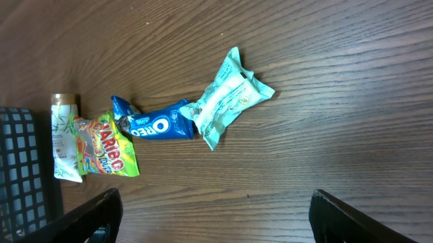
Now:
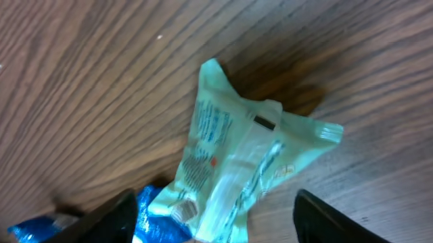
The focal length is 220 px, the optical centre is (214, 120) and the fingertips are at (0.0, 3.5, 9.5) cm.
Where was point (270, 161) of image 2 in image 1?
[240, 92]
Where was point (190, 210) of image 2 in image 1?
[199, 111]
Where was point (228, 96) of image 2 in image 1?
[236, 63]
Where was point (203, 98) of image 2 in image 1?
[226, 60]
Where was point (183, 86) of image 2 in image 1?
[221, 58]
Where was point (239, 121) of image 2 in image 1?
[234, 71]
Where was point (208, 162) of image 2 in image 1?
[216, 87]
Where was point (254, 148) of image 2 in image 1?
[235, 82]
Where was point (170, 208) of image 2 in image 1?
[190, 109]
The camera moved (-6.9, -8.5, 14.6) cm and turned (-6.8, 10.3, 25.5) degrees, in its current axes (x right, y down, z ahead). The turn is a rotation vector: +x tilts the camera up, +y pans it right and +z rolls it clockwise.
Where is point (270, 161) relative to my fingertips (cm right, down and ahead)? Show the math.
Match in image 1: (240, 92)
Lens distortion: small
With the camera's turn undone = (240, 92) rotated by (6.8, -10.3, -25.5) degrees = (181, 66)
Parallax in y = 66 - 161 = -95 px
Pixels from centre = 66 - 120 = -54 px
Depth = (focal length · move down - pixels from centre · move ahead) / parallax = (220 · (-8.5) - (-54) · 14.6) / (-95) = (-1870 - (-788.4)) / (-95) = -1081.6 / (-95) = 11.4 cm
Right of the camera = (x - centre x) · depth / focal length = (270 - 214) · 11.4 / 220 = 2.9 cm
Down from the camera = (y - centre y) · depth / focal length = (161 - 120) · 11.4 / 220 = 2.1 cm
From the fingertips = (right, down, depth) - fingertips = (2.9, 2.1, 11.4) - (0.0, 3.5, 9.5) = (2.9, -1.4, 1.9) cm
If I closed now, would that point be between the fingertips? no
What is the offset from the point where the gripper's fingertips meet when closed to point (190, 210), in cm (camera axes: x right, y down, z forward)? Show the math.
Match in image 1: (199, 111)
Lens distortion: small
With the camera's turn undone = (199, 111) rotated by (6.8, -10.3, -25.5) degrees = (151, 101)
Parallax in y = 101 - 210 = -109 px
Pixels from centre = 101 - 120 = -19 px
Depth = (focal length · move down - pixels from centre · move ahead) / parallax = (220 · (-8.5) - (-19) · 14.6) / (-109) = (-1870 - (-277.4)) / (-109) = -1592.6 / (-109) = 14.6 cm
Right of the camera = (x - centre x) · depth / focal length = (190 - 214) · 14.6 / 220 = -1.6 cm
Down from the camera = (y - centre y) · depth / focal length = (210 - 120) · 14.6 / 220 = 6.0 cm
From the fingertips = (right, down, depth) - fingertips = (-1.6, 6.0, 14.6) - (0.0, 3.5, 9.5) = (-1.6, 2.5, 5.1) cm
If I closed now, would that point be between the fingertips? no
